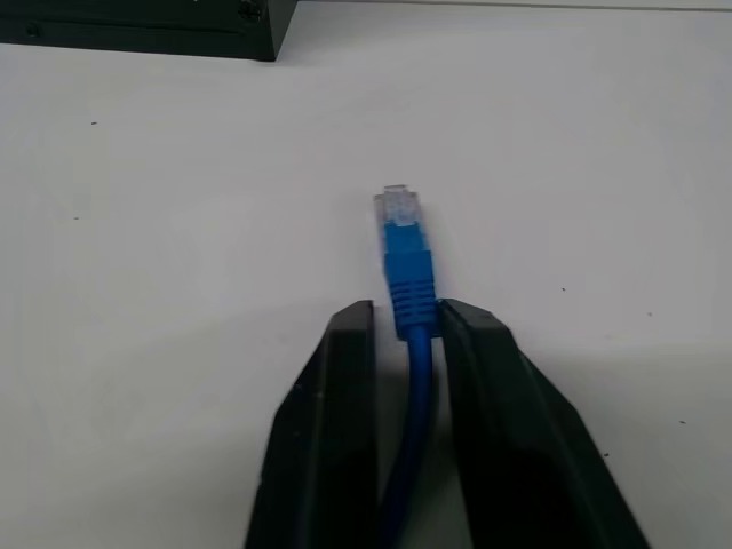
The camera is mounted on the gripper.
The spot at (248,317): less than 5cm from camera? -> Nope.
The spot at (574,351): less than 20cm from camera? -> Yep.
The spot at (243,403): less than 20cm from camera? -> Yep.
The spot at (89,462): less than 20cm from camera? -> Yep.
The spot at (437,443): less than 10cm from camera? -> Yep.
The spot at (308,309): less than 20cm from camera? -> Yep.
